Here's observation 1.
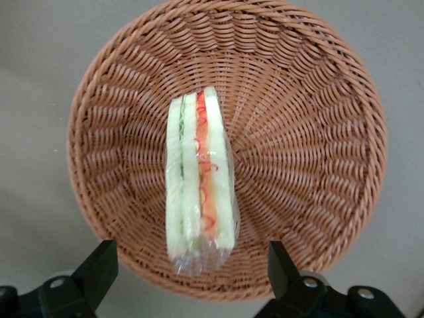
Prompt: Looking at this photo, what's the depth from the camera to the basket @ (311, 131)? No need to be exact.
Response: 0.26 m

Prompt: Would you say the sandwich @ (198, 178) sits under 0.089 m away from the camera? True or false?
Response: False

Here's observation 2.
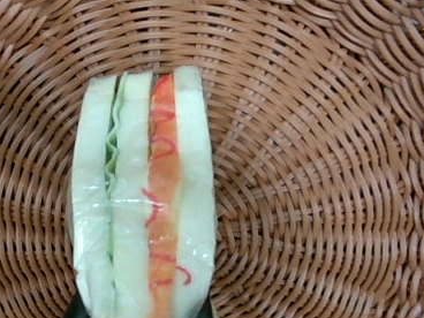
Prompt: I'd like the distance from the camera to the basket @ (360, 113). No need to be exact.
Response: 0.21 m

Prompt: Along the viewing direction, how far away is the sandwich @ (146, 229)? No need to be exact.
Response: 0.13 m

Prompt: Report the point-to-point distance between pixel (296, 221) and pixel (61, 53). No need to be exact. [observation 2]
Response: 0.13 m

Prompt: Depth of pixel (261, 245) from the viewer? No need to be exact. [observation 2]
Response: 0.22 m

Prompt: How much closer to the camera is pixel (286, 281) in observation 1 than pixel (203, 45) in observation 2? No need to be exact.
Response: 0.09 m

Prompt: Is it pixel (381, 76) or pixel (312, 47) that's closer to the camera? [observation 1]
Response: Pixel (312, 47)

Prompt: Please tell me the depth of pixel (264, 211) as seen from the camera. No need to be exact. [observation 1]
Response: 0.29 m

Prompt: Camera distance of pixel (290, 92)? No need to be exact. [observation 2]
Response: 0.20 m

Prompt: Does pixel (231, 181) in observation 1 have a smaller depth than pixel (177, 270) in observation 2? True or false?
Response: False

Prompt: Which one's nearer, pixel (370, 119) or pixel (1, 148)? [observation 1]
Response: Pixel (370, 119)

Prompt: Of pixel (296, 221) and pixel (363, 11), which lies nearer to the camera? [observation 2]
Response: Pixel (363, 11)

